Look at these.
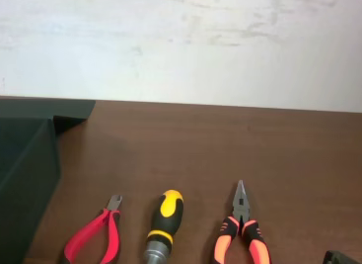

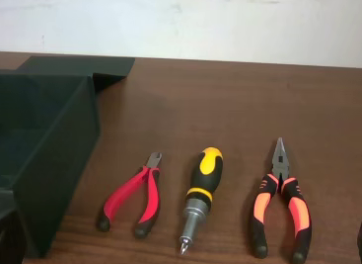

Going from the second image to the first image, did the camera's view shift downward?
no

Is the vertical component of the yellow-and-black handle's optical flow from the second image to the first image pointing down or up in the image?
down

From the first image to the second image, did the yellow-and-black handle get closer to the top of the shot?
yes

